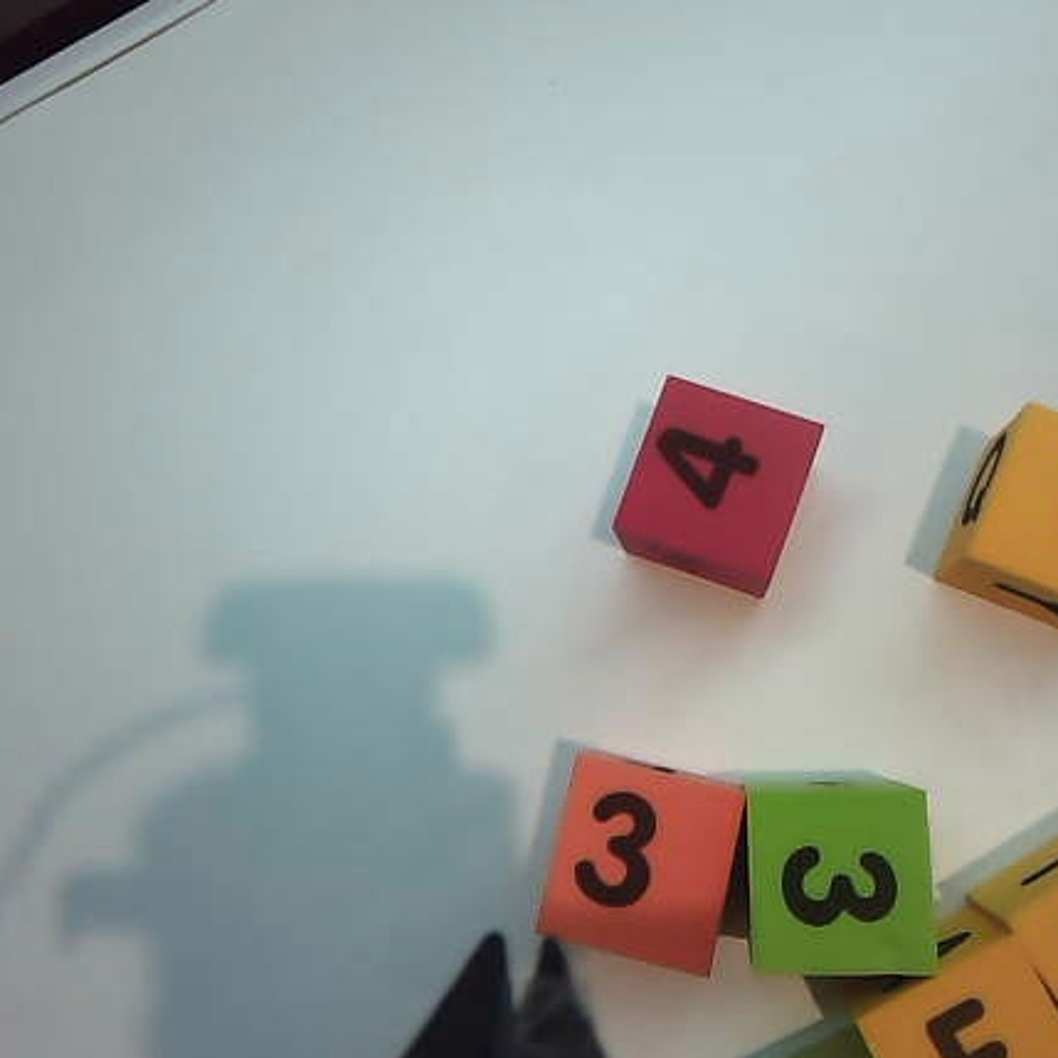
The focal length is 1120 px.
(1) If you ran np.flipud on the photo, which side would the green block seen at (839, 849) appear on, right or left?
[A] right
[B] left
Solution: [A]
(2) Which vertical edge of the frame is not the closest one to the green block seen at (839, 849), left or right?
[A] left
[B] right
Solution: [A]
